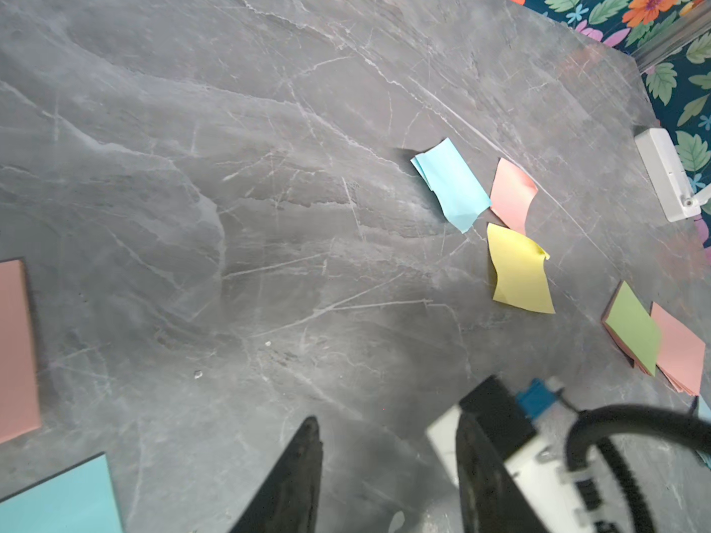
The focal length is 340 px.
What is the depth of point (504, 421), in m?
0.151
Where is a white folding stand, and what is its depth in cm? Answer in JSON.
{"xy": [683, 203], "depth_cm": 51.4}
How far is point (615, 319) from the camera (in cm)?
38.3
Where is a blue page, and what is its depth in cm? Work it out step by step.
Position in the image: (442, 168)
Edges: (429, 150), (475, 219)
Apparent size = sqrt((475 - 429)^2 + (219 - 150)^2) = 83 px
True size: about 7.5 cm
Distance from the camera = focal length * true size / apparent size = 340 * 7.5 / 83 = 30.7 cm
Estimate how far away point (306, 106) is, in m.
0.271
